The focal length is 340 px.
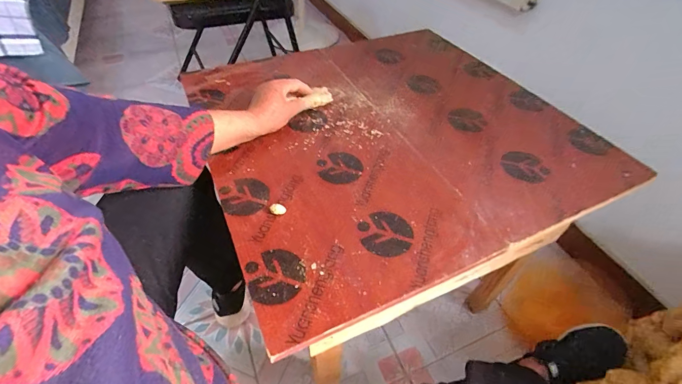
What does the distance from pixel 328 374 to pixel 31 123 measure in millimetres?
594

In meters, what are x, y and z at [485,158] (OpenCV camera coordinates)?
(0.238, -0.055, 0.566)

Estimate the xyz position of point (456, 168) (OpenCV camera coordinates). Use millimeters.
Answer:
(182, -36, 543)

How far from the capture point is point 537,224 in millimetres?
459

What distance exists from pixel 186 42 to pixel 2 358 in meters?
2.01

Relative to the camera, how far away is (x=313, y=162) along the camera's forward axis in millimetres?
534

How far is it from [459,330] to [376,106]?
593 millimetres

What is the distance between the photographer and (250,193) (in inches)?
18.77

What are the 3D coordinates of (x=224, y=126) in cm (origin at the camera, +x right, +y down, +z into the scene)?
(-16.5, -9.2, 48.4)

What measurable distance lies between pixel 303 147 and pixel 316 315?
0.28 metres

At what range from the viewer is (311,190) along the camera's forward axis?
0.49 meters

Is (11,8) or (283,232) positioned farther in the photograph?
(11,8)

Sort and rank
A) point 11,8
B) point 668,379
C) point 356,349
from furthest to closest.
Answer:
point 11,8
point 356,349
point 668,379

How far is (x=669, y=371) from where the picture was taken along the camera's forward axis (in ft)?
1.60

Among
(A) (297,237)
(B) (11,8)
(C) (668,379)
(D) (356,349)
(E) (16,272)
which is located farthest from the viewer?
(B) (11,8)

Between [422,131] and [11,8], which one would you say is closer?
[422,131]

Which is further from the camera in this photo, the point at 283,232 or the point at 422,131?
the point at 422,131

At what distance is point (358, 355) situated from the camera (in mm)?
800

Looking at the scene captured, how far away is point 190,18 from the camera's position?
45.06 inches

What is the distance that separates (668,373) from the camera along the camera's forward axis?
0.49 meters

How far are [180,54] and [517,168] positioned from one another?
183.0 centimetres

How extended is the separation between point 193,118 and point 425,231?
33.4 centimetres

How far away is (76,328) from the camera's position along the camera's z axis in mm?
173
